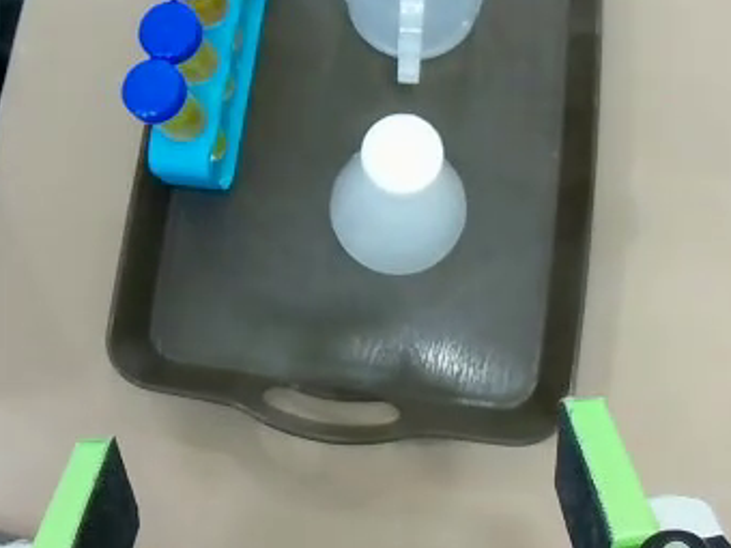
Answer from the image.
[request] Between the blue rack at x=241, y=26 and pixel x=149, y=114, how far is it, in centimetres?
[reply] 12.0 cm
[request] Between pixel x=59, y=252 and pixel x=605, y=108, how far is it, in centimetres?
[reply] 38.5 cm
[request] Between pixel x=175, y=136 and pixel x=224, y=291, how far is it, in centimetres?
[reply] 10.8 cm
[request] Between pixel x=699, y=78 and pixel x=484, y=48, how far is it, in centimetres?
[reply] 15.7 cm
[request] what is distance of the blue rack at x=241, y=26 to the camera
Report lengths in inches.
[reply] 19.0 in
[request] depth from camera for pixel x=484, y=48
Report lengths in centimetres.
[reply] 50.7 cm
